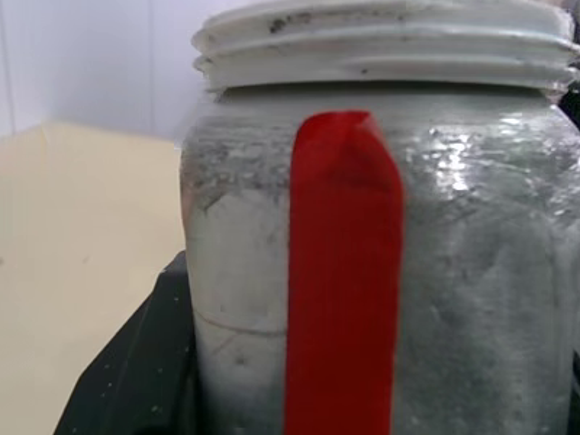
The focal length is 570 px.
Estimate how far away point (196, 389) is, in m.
0.064
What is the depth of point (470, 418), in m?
0.057
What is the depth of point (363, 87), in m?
0.060
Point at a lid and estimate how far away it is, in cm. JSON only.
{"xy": [456, 36], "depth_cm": 5.7}
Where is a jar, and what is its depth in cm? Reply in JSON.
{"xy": [456, 70], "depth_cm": 5.8}
